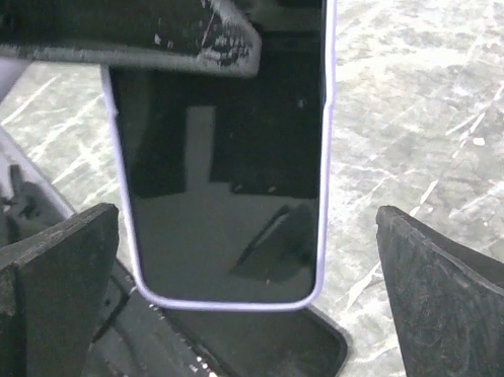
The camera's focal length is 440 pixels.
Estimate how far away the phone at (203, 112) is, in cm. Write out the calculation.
Real span ≈ 7.3 cm
Edges: (109, 110), (331, 116)
Apparent span = √((331 − 109)² + (116 − 110)²) = 222 px
Depth = focal length × real span / apparent span = 440 × 7.3 / 222 = 14.5 cm
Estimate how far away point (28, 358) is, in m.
0.095
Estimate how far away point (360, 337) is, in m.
0.305
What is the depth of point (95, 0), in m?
0.123
